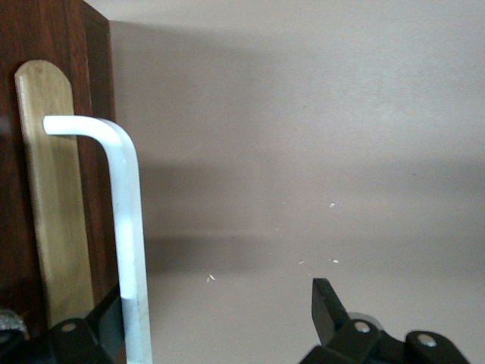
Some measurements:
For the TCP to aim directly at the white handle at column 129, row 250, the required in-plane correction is 39 millimetres to the left and 38 millimetres up.
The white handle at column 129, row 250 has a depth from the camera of 124 millimetres.
